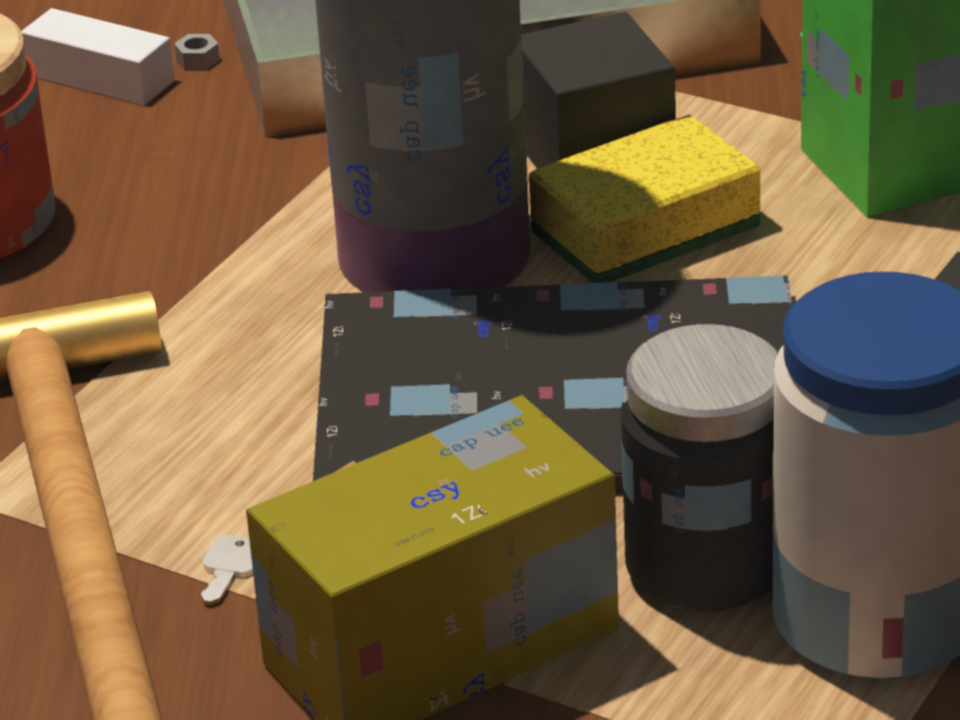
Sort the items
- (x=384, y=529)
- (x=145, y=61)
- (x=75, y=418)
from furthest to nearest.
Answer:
(x=145, y=61) → (x=75, y=418) → (x=384, y=529)

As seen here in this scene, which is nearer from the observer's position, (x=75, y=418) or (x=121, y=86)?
(x=75, y=418)

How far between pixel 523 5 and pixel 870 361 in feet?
1.804

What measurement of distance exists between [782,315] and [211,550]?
277 millimetres

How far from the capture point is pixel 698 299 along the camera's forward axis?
140.6 centimetres

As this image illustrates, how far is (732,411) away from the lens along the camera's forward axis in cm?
119.0

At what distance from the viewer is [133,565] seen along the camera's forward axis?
1.289m

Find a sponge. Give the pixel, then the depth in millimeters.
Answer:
[644, 199], 1432 millimeters

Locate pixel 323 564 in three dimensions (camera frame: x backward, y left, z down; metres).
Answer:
(-1.160, 0.056, 0.074)

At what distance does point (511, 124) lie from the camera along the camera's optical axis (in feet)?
4.595

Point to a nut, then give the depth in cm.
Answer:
(197, 52), 160.7 cm

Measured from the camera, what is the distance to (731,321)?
1.391m

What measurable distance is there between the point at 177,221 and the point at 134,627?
31.9cm

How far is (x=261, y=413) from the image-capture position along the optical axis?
136.9cm

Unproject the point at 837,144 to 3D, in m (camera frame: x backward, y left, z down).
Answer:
(-1.481, -0.165, -0.099)

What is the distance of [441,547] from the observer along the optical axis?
116.5 cm

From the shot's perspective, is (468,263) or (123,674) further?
(468,263)

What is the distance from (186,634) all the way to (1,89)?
1.009ft

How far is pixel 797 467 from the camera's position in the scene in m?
1.168
